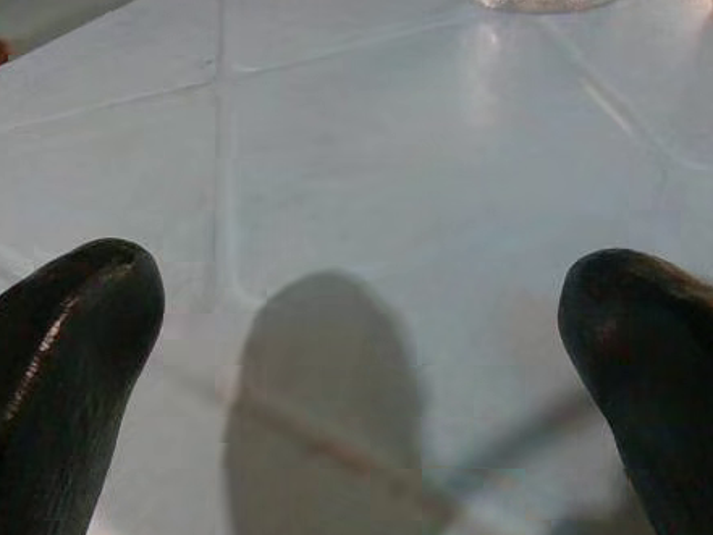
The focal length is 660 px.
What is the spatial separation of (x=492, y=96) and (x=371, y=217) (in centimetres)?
6.7

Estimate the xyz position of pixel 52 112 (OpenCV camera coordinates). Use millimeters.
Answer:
(-107, -55, 224)

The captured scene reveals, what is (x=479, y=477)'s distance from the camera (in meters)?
0.107

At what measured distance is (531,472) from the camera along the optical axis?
107 mm

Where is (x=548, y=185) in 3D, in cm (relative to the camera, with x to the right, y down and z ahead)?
(4.7, -2.0, 16.2)

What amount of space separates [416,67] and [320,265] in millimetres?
101

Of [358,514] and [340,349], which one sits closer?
[358,514]

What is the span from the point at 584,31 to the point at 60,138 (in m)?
0.179

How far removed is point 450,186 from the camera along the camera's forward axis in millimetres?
166

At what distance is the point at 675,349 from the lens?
7.9 centimetres

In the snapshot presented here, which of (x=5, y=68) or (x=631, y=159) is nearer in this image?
(x=631, y=159)

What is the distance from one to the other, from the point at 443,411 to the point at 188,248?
0.075 m

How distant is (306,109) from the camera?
0.205 meters

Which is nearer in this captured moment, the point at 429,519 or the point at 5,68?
the point at 429,519

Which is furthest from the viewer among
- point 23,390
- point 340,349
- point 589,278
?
point 340,349

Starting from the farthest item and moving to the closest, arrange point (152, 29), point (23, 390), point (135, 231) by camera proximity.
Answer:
point (152, 29)
point (135, 231)
point (23, 390)

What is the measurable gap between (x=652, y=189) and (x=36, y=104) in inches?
8.06

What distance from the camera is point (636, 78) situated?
19.7 centimetres

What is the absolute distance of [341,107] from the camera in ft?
0.664

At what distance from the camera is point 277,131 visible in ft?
0.640

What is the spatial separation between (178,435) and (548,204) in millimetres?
97

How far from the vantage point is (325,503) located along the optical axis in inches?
4.25

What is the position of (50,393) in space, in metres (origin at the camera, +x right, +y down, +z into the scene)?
(-0.032, 0.013, 0.068)
